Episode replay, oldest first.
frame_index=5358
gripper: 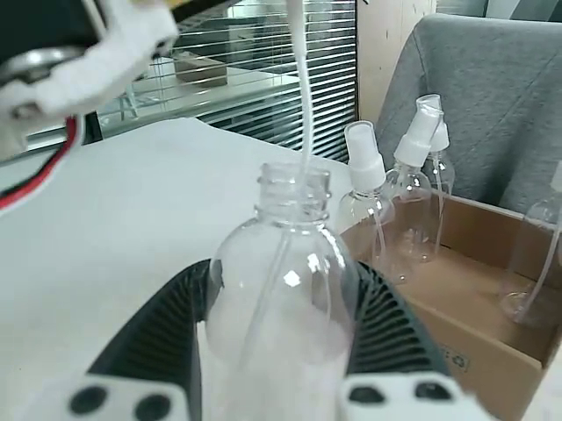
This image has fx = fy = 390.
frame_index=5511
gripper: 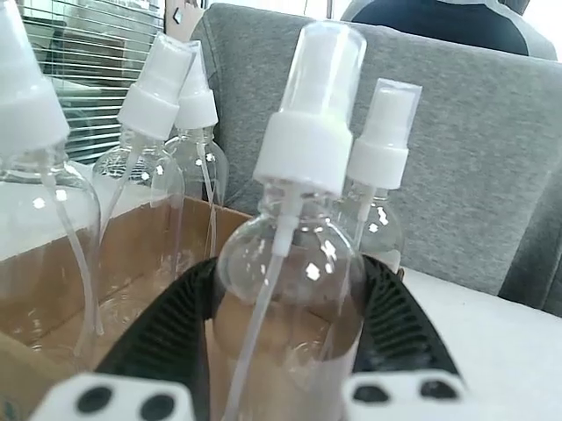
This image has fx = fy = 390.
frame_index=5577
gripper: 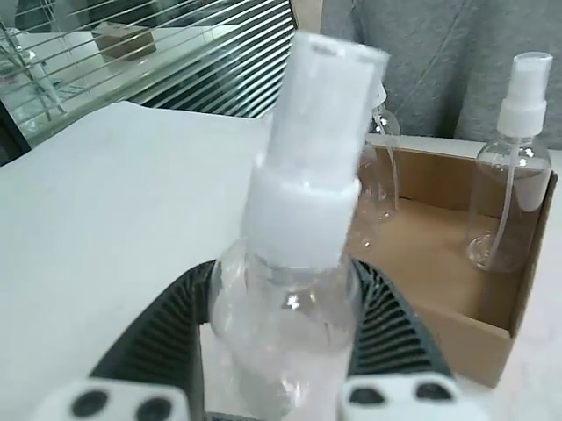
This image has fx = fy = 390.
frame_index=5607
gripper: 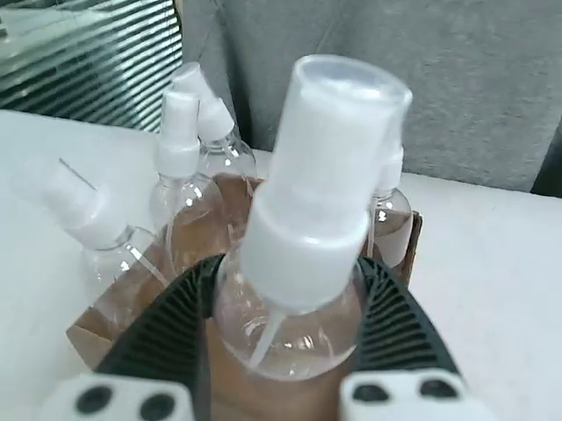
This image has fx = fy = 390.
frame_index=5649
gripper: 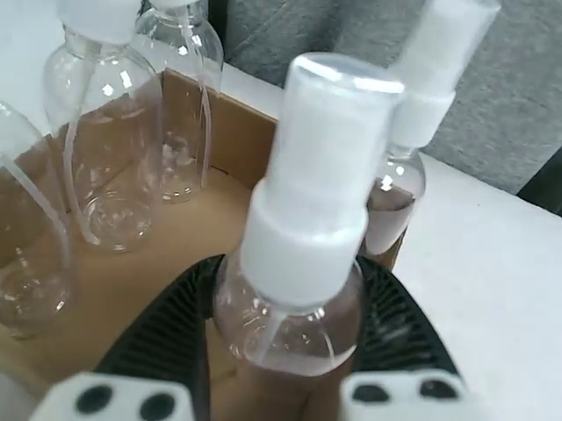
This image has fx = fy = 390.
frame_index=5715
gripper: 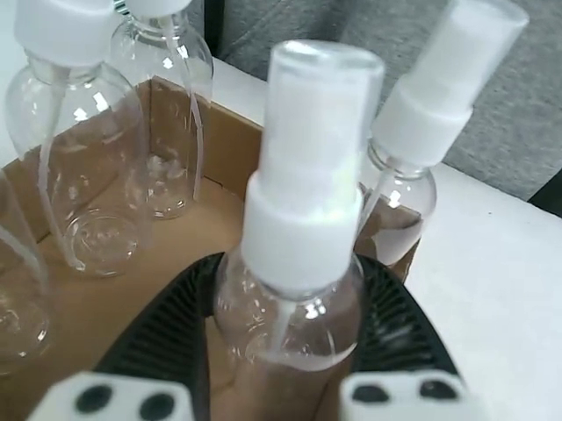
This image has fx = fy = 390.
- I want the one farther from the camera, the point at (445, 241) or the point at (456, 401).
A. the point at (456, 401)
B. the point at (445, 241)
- B
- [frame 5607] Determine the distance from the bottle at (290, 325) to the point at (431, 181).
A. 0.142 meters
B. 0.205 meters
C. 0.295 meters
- C
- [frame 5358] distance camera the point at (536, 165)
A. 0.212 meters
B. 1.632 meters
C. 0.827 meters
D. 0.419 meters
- D
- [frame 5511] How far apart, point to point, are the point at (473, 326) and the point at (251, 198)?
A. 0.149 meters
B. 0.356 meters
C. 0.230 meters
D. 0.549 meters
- C
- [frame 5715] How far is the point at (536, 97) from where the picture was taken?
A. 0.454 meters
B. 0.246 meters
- B
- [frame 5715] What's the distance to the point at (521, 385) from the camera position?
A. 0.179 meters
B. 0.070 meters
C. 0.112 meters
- A
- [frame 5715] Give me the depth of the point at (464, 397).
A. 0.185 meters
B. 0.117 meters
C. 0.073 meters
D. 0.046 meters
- C
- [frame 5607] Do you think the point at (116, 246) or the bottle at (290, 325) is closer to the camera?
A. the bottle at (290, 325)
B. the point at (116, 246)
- A
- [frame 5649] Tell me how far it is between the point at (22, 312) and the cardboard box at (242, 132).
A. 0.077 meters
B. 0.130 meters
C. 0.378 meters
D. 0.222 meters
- B
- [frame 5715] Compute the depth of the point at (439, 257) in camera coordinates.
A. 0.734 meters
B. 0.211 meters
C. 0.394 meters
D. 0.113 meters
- B
